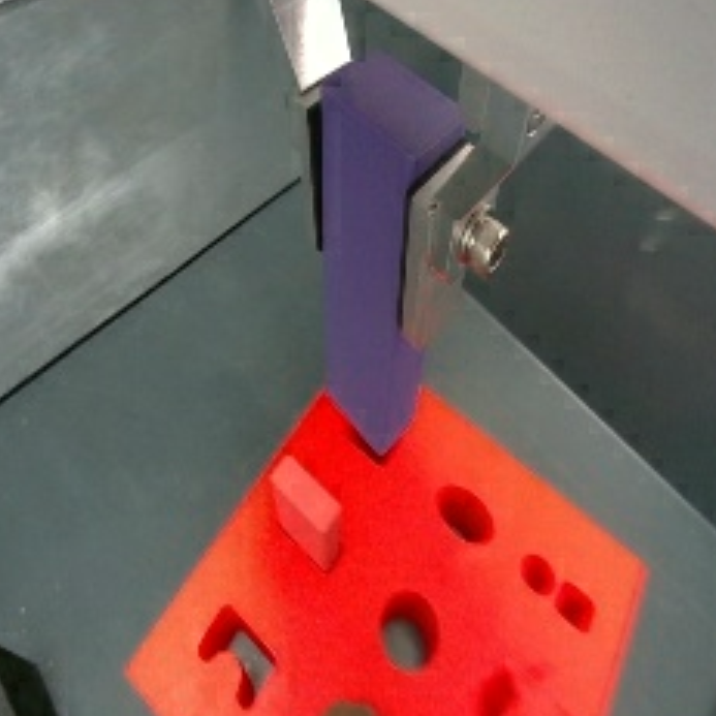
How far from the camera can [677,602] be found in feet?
1.147

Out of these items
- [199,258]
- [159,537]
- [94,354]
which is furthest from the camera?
[199,258]

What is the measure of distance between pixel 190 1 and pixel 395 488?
40.9cm

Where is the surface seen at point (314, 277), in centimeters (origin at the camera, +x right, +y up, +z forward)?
(-4.3, 6.0, 47.8)

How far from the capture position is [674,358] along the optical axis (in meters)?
0.359

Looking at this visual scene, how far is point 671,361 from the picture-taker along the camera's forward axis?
36.1 centimetres

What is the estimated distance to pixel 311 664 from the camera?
10.94 inches

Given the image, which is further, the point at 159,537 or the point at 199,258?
the point at 199,258

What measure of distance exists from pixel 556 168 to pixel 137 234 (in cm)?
36.9

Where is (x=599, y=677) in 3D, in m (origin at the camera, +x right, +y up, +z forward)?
(0.141, -0.140, 0.280)

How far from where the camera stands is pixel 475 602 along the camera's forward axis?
29.7 centimetres

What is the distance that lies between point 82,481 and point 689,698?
1.484ft

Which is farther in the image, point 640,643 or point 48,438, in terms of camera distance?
point 48,438

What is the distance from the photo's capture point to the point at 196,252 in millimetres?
477

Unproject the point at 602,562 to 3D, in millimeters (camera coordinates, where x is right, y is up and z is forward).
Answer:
(158, -99, 310)

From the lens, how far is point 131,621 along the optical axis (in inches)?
13.03

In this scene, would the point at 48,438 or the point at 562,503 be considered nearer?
the point at 562,503

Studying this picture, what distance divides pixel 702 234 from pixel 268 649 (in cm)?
34.6

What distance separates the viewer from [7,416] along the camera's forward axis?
1.301ft

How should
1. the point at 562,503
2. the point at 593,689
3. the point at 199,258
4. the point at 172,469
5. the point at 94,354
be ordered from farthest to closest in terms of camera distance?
the point at 199,258
the point at 94,354
the point at 172,469
the point at 562,503
the point at 593,689

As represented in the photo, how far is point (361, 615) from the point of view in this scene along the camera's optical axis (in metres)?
0.291

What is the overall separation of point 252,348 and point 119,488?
13.8 cm

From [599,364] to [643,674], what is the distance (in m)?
0.175
